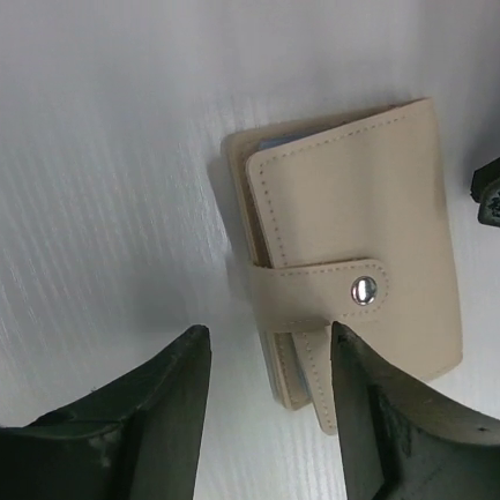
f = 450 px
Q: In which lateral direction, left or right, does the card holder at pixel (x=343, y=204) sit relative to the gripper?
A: Right
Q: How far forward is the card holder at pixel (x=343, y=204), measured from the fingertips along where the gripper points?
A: 3.5 cm
